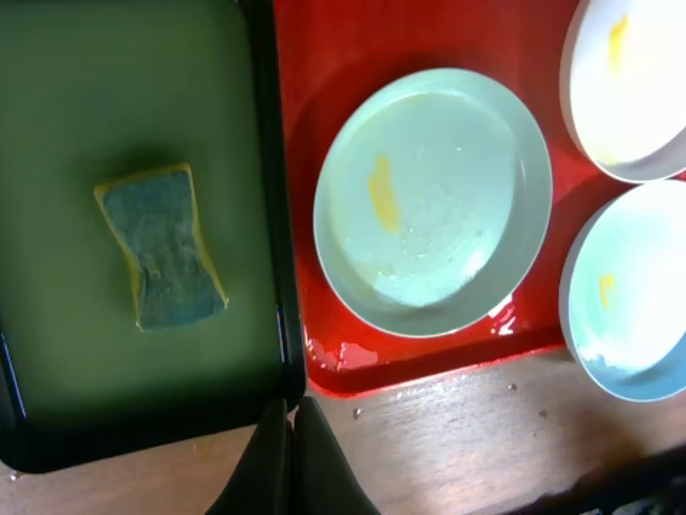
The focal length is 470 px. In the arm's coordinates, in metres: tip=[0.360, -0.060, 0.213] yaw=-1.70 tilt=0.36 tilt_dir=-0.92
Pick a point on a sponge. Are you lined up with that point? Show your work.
Sponge: pixel (147, 205)
Spot straight below the gripper: (212, 241)
Gap right in the picture: about -0.038 m
Gap up in the picture: about 0.027 m
Picture right, in the arm's axes = (cos(yaw), sin(yaw)) = (cos(-1.70), sin(-1.70)) = (-0.129, -0.992)
Picture up, in the arm's axes = (-sin(yaw), cos(yaw)) = (0.992, -0.129)
Move = gap right * picture right + gap up * picture up = -0.038 * (-0.129, -0.992) + 0.027 * (0.992, -0.129) = (0.032, 0.034) m
Target = tip + move = (0.360, -0.060) + (0.032, 0.034) = (0.392, -0.026) m
Distance to move = sqrt(0.032^2 + 0.034^2) = 0.047 m
Lined up (within 0.02 m)? 0.047 >= 0.02, so no
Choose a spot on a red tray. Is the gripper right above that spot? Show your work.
Red tray: pixel (355, 43)
Spot straight below the gripper: (212, 241)
Gap right in the picture: about 0.094 m
Gap up in the picture: about 0.128 m
Picture right, in the arm's axes = (cos(yaw), sin(yaw)) = (cos(-1.70), sin(-1.70)) = (-0.129, -0.992)
Picture up, in the arm's axes = (-sin(yaw), cos(yaw)) = (0.992, -0.129)
Move = gap right * picture right + gap up * picture up = 0.094 * (-0.129, -0.992) + 0.128 * (0.992, -0.129) = (0.115, -0.110) m
Target = tip + move = (0.360, -0.060) + (0.115, -0.110) = (0.475, -0.170) m
Distance to move = sqrt(0.115^2 + (-0.110)^2) = 0.159 m
Lined up (within 0.02 m)? 0.159 >= 0.02, so no
